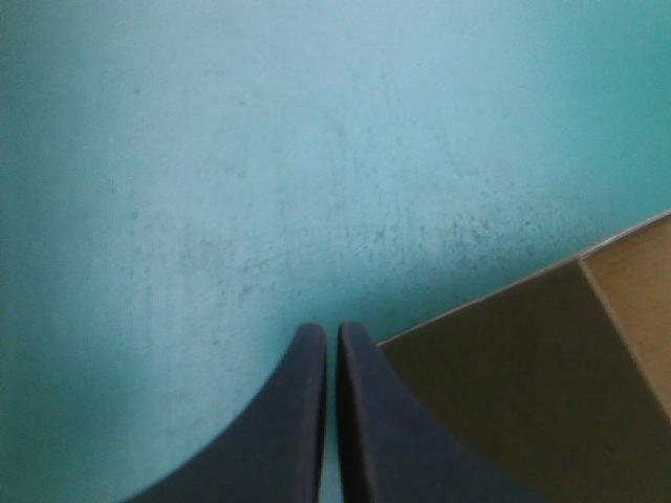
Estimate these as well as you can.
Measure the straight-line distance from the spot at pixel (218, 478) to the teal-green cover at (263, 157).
Taking depth into account, the spot at pixel (218, 478) and the teal-green cover at (263, 157) are 300 mm apart.
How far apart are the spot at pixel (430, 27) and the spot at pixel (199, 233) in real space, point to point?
The direct distance between the spot at pixel (430, 27) and the spot at pixel (199, 233) works out to 284 mm.
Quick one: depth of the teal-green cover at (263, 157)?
In this image, the depth of the teal-green cover at (263, 157) is roughly 351 mm.
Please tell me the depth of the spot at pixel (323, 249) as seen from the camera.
From the look of it, the spot at pixel (323, 249) is 353 mm from the camera.
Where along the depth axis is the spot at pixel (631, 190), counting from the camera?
Seen from the camera, the spot at pixel (631, 190) lies at a depth of 527 mm.
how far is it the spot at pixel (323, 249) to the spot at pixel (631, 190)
The segment joining the spot at pixel (323, 249) and the spot at pixel (631, 190) has a length of 357 mm.
